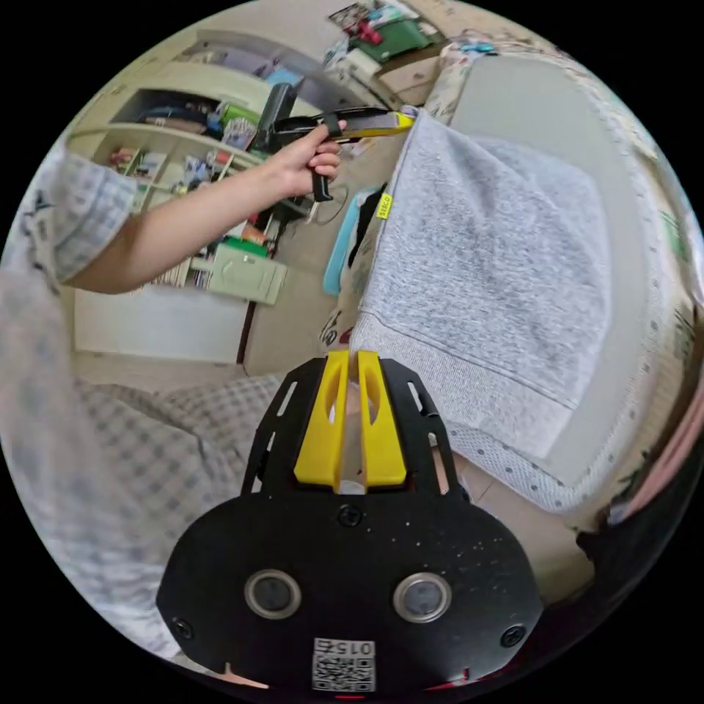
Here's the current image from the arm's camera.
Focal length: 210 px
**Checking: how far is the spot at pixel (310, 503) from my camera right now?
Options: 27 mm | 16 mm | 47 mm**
47 mm

